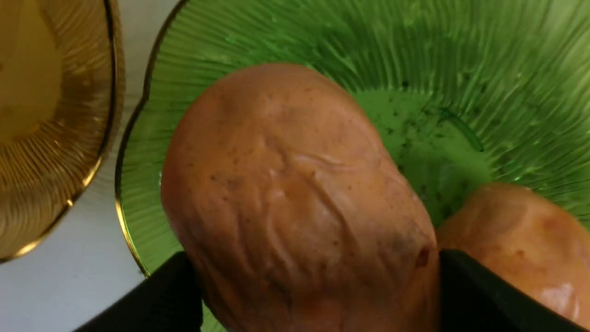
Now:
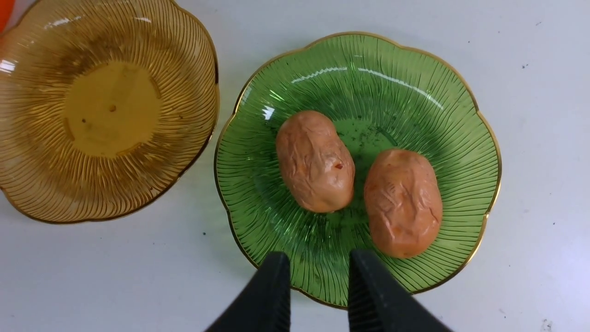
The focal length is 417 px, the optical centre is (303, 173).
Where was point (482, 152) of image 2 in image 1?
out of view
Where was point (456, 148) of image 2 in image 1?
out of view
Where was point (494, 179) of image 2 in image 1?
out of view
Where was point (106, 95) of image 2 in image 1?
out of view
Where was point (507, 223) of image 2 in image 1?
out of view
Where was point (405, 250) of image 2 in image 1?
out of view
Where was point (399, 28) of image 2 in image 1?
out of view
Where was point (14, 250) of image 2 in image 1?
out of view
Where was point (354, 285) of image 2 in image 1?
on the gripper
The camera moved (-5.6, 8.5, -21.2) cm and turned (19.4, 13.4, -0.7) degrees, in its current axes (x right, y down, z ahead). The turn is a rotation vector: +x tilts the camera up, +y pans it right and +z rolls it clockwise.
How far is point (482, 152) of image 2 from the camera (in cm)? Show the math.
In image 1: out of view, so can't triangulate
Estimated depth ≈ 37.8 cm
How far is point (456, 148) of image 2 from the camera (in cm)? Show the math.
In image 1: out of view, so can't triangulate
Estimated depth ≈ 39.5 cm
